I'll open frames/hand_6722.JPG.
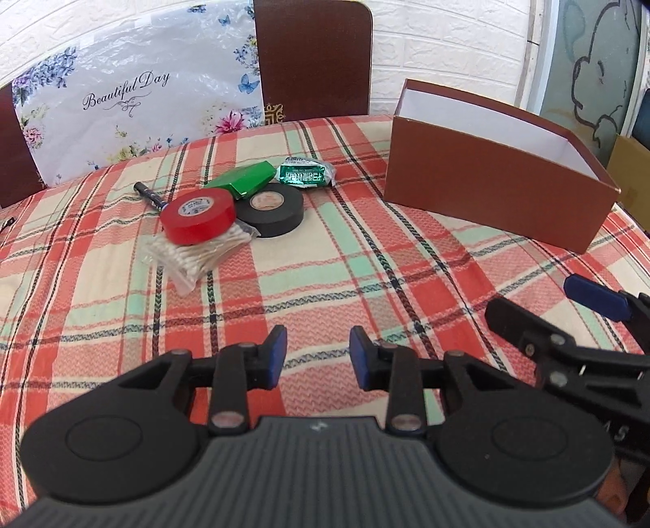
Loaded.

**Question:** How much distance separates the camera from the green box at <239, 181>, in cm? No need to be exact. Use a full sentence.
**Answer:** The green box at <239, 181> sits 30 cm from the camera.

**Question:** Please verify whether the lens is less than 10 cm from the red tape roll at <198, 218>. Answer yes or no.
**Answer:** no

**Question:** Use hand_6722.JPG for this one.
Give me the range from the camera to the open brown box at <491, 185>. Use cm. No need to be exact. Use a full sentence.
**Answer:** The range from the camera to the open brown box at <491, 185> is 27 cm.

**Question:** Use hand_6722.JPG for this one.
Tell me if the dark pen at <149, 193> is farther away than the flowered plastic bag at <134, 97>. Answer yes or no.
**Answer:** no

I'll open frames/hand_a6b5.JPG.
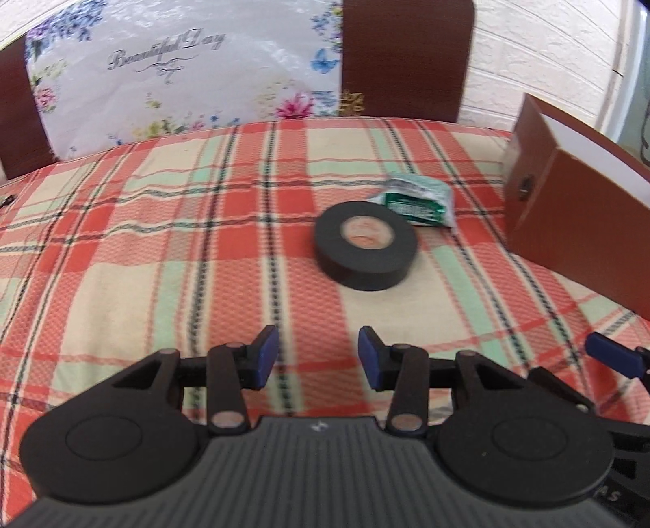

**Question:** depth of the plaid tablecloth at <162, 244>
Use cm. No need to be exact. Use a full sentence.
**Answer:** Relative to the camera, the plaid tablecloth at <162, 244> sits at a depth of 21 cm.

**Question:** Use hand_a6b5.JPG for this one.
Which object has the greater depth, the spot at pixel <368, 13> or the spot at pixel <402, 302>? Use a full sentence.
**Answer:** Between the spot at pixel <368, 13> and the spot at pixel <402, 302>, the one lying at greater depth is the spot at pixel <368, 13>.

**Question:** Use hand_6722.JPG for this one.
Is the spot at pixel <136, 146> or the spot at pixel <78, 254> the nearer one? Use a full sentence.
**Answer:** The spot at pixel <136, 146> and the spot at pixel <78, 254> differ in depth, and the closer of them is the spot at pixel <78, 254>.

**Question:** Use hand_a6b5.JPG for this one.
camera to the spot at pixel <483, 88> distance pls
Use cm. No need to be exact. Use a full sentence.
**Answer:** The camera's distance to the spot at pixel <483, 88> comes out to 40 cm.

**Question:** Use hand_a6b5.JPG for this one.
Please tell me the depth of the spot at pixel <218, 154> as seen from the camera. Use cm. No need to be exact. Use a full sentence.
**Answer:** The spot at pixel <218, 154> is at a depth of 30 cm.

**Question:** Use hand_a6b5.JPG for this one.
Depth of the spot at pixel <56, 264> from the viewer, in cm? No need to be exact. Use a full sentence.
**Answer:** The camera's distance to the spot at pixel <56, 264> comes out to 19 cm.

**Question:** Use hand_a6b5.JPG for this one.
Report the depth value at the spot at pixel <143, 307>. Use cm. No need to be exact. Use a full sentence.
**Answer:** Measured from the camera, the spot at pixel <143, 307> is 17 cm away.

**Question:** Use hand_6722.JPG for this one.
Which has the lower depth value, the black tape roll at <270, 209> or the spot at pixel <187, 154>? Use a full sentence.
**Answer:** Comparing the black tape roll at <270, 209> with the spot at pixel <187, 154>, the nearer to the camera is the black tape roll at <270, 209>.

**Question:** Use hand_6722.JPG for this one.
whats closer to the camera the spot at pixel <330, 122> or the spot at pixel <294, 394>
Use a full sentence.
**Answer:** Of the spot at pixel <330, 122> and the spot at pixel <294, 394>, the one in front from the camera's view is the spot at pixel <294, 394>.

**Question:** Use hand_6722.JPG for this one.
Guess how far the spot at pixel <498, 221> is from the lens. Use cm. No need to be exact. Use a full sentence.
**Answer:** The camera's distance to the spot at pixel <498, 221> comes out to 29 cm.

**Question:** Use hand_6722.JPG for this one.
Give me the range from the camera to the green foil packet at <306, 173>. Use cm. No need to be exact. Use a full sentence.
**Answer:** Measured from the camera, the green foil packet at <306, 173> is 33 cm away.

